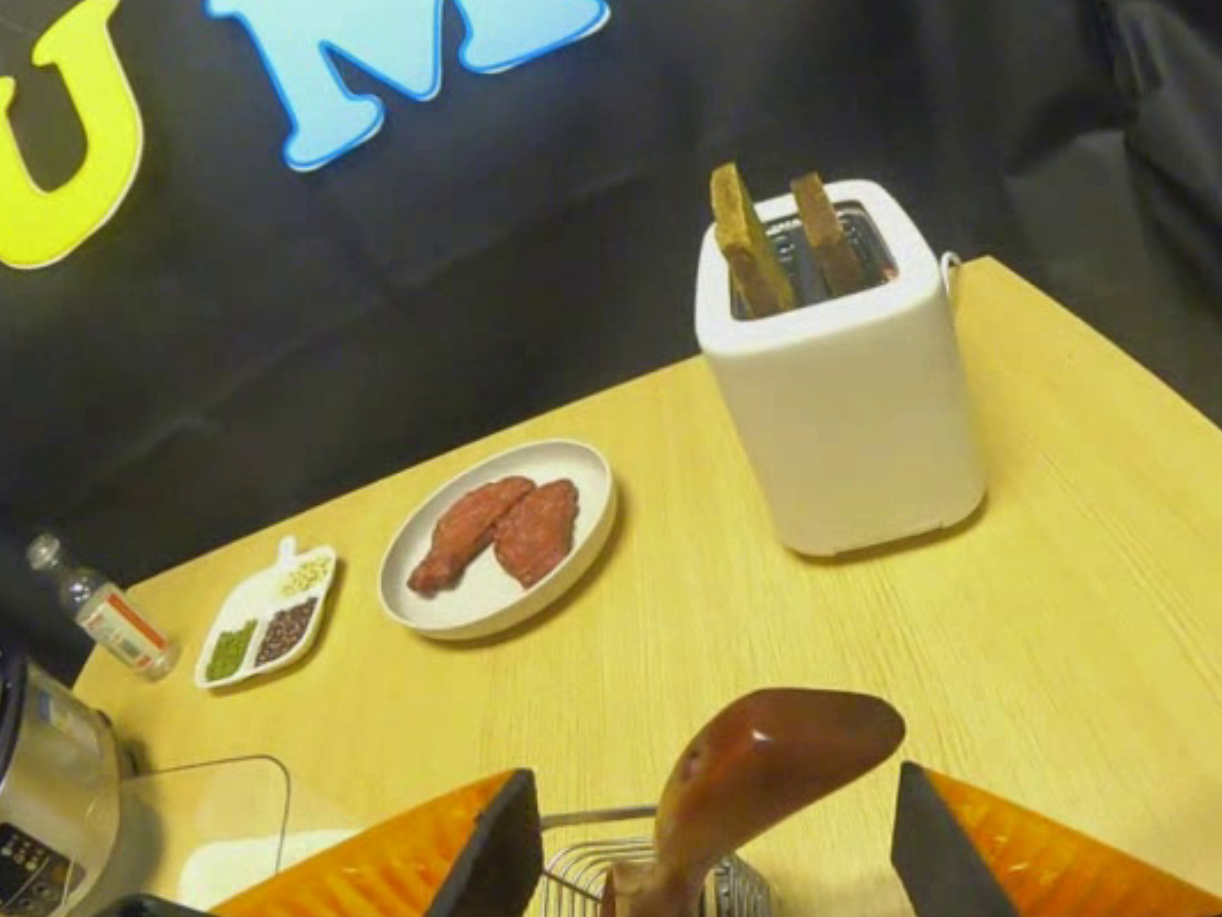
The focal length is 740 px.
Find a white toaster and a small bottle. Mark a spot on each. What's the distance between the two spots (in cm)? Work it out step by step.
White toaster: pixel (837, 373), depth ≈ 31.6 cm
Small bottle: pixel (122, 630), depth ≈ 51.7 cm
Offset across the image ≈ 65.1 cm
Depth offset = 51.7 − 31.6 = 20.1 cm
Distance = √(offset across the image² + depth offset²) = √(65.1² + 20.1²) = 68.1 cm
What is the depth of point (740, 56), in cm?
59.6
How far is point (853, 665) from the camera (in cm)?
33.9
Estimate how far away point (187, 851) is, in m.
0.358
